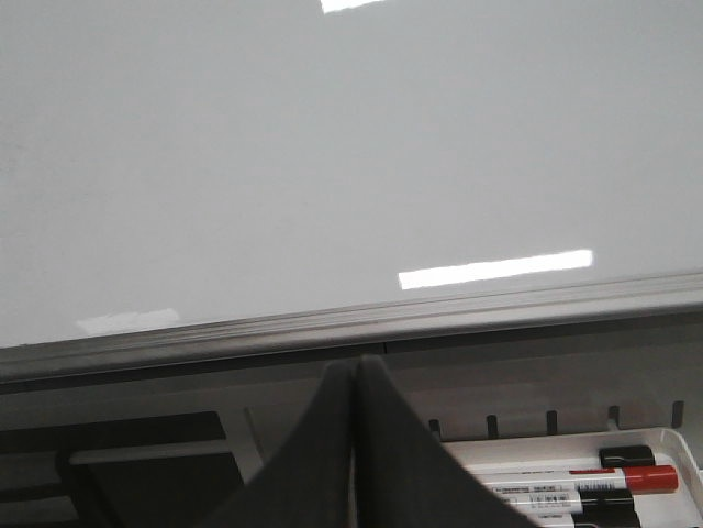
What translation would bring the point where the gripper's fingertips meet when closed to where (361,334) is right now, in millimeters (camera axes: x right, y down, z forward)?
(3, 14, 180)

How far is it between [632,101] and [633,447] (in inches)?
8.86

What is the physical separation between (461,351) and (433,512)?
0.273m

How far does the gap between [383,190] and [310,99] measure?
0.235ft

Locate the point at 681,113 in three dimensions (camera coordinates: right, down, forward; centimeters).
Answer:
(16.9, -7.2, 28.2)

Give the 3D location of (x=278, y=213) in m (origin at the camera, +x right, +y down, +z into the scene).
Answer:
(-0.046, -0.023, 0.318)

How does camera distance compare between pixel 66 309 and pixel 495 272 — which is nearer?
pixel 495 272

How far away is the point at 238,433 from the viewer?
1.282ft

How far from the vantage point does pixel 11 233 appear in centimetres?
35.0

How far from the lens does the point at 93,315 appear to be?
334 millimetres

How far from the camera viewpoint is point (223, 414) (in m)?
0.377

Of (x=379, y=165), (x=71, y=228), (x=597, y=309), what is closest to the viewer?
(x=597, y=309)

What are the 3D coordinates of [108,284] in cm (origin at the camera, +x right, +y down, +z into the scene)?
(-15.3, 2.0, 33.4)

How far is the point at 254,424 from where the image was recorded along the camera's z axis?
38.4 centimetres

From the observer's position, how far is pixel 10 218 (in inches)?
13.84

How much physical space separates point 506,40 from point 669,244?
0.458 feet

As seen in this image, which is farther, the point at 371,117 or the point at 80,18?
the point at 80,18

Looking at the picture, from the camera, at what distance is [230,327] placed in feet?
1.034

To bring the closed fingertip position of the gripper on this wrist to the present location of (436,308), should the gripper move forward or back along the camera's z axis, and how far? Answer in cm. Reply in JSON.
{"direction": "forward", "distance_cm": 17.8}

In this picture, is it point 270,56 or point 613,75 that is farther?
point 270,56

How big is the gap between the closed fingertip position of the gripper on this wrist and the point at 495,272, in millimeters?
192

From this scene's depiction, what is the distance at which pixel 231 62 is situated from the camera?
0.332 metres

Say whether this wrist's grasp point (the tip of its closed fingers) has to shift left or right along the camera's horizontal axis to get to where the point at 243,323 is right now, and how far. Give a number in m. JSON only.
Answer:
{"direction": "left", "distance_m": 0.067}

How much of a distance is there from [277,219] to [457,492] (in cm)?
26.2

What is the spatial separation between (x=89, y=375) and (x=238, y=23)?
235 mm

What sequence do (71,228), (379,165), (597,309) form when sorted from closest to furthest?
(597,309) < (379,165) < (71,228)

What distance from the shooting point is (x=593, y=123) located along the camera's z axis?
0.950 ft
